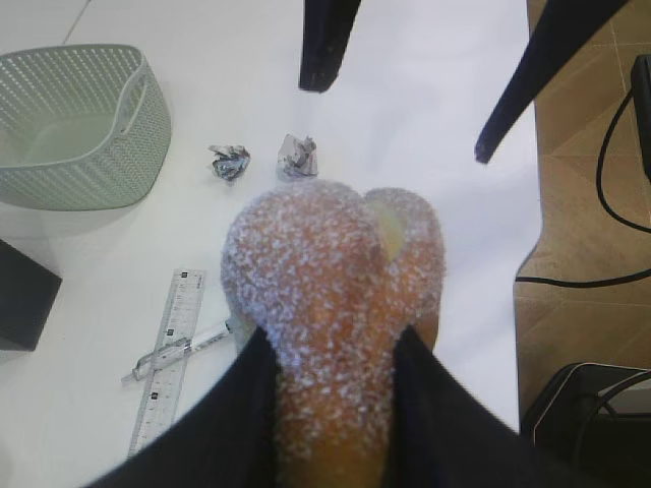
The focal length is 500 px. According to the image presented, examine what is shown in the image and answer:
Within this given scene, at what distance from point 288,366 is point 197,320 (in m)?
0.356

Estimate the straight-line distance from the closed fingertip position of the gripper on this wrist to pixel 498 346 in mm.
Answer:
285

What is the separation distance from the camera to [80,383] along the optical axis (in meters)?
0.421

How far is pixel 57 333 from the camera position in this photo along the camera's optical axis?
1.479 ft

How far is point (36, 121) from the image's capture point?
1.933 feet

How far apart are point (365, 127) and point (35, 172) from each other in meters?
0.306

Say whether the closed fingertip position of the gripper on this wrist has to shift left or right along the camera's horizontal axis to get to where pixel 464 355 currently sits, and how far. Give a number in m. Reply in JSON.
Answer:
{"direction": "right", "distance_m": 0.100}

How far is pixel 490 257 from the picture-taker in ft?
1.336

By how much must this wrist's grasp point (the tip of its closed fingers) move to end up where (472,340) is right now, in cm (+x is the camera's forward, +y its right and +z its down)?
(25.6, 10.7, 5.3)

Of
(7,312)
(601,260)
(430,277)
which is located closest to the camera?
(430,277)

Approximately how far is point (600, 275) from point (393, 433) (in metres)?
1.157

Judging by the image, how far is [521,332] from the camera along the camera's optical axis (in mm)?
1057

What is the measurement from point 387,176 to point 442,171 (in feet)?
0.167

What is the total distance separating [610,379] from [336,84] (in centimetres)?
68.0

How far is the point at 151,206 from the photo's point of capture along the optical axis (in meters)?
0.506

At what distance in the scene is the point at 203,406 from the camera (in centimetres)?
8.3

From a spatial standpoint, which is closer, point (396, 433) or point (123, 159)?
point (396, 433)

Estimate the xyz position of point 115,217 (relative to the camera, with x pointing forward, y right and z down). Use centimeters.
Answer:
(50.9, -21.3, -1.1)

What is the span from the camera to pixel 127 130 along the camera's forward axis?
1.498 feet

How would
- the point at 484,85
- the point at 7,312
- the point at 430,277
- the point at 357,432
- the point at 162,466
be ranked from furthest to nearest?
the point at 484,85 → the point at 7,312 → the point at 430,277 → the point at 357,432 → the point at 162,466

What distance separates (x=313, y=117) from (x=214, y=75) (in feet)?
0.490

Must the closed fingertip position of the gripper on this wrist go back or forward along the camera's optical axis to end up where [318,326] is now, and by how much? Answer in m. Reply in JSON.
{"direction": "back", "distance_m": 0.030}

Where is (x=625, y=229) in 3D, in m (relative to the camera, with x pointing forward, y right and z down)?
(1.135, 0.672, 0.003)

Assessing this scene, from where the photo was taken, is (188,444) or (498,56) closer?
(188,444)

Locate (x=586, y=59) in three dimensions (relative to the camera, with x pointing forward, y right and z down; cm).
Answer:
(140.4, 72.3, -46.8)

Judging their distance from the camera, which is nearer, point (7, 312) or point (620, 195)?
point (7, 312)

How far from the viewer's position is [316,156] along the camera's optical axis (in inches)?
19.40
